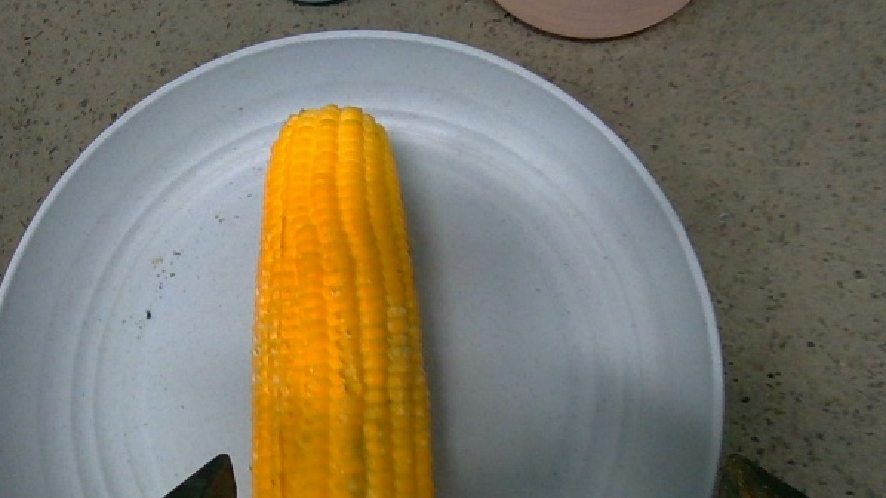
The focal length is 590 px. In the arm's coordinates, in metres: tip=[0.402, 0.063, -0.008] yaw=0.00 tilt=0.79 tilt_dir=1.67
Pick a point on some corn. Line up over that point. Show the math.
Corn: at (344, 489)
Going straight down, the gripper lands at: (469, 481)
Offset right in the image ~ -0.030 m
Offset up in the image ~ -0.004 m
Image right, in the arm's axes = (cos(yaw), sin(yaw)) = (cos(0.00), sin(0.00)) = (1.000, 0.000)
Image up, in the arm's axes = (-sin(yaw), cos(yaw)) = (0.000, 1.000)
Move = offset right * image right + offset up * image up = -0.030 * (1.000, 0.000) + (-0.004) * (0.000, 1.000) = (-0.030, -0.004) m
Target = tip + move = (0.402, 0.063) + (-0.030, -0.004) = (0.372, 0.059) m
Distance to move = sqrt((-0.030)**2 + (-0.004)**2) = 0.030 m
Lined up to begin with (within 0.02 m)? 0.030 >= 0.02, so no
